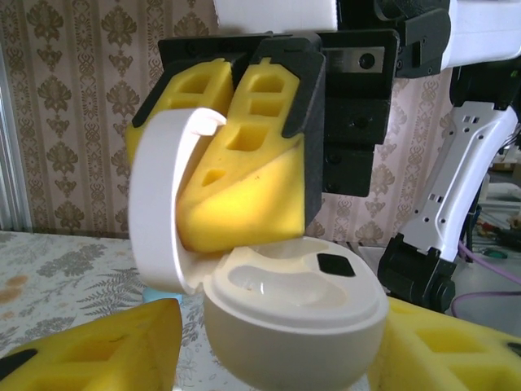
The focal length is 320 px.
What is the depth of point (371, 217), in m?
0.737
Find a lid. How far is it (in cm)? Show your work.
Pixel: (168, 268)
Opposite edges: (171, 291), (179, 109)
Apparent size = √((179 − 171)² + (291 − 109)²) = 182 px
Physical size ≈ 4.5 cm
Depth = focal length × physical size ÷ apparent size = 320 × 4.5 ÷ 182 = 7.9 cm
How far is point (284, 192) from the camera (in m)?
0.085
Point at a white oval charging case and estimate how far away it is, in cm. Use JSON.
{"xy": [291, 331], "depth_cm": 5.7}
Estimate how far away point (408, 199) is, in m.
0.724
